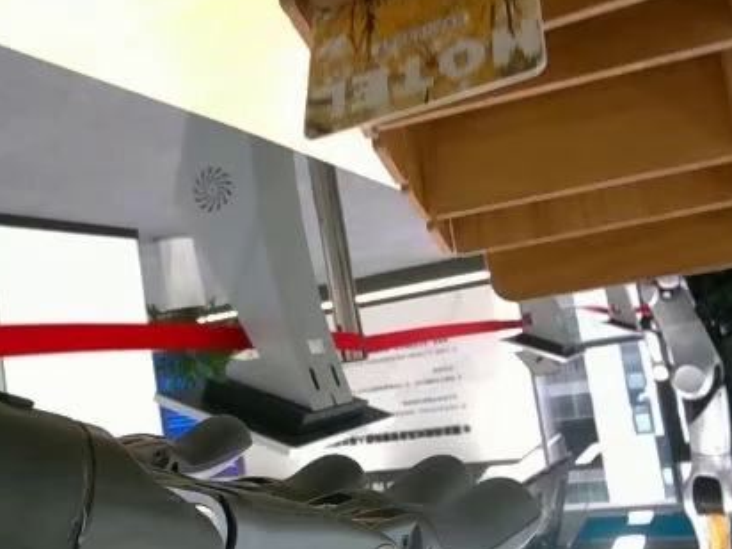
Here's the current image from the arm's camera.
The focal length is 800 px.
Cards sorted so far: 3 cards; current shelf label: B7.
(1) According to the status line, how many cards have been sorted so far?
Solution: According to the status line, 3 cards have been sorted so far.
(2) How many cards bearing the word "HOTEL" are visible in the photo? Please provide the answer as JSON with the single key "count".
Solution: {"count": 1}
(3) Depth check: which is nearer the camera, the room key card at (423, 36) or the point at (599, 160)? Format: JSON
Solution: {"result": "room key card at (423, 36)"}
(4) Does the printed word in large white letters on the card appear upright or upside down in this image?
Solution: The printed word appears upside down in this image.
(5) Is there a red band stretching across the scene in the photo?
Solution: Yes, a red band stretches across the scene.
